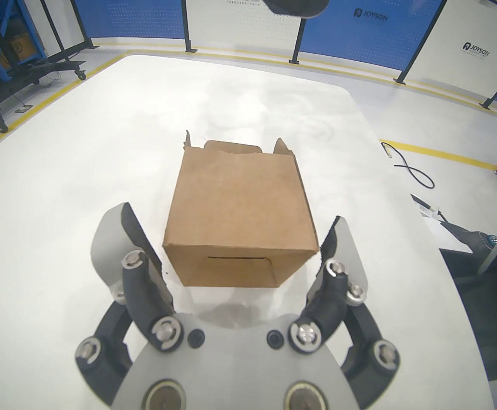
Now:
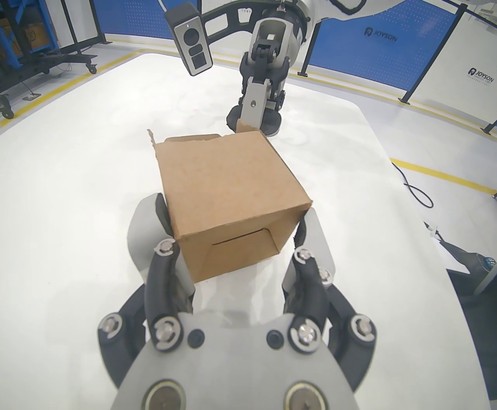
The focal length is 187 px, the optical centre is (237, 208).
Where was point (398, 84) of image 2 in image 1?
[392, 64]
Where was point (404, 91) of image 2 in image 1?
[398, 71]
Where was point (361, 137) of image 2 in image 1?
[351, 122]
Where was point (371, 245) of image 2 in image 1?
[360, 233]
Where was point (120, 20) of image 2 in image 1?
[105, 23]
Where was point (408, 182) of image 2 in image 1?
[407, 164]
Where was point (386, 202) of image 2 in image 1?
[377, 187]
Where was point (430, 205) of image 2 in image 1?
[431, 185]
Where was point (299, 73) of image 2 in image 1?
[290, 60]
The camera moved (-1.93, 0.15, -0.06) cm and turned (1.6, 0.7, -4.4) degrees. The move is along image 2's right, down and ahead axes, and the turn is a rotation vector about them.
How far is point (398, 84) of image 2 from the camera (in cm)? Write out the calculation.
In image 1: (392, 64)
Lens distortion: too large to triangulate
Depth ≈ 235.6 cm
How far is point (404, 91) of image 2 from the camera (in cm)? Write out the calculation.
In image 1: (398, 71)
Lens distortion: too large to triangulate
Depth ≈ 240.1 cm
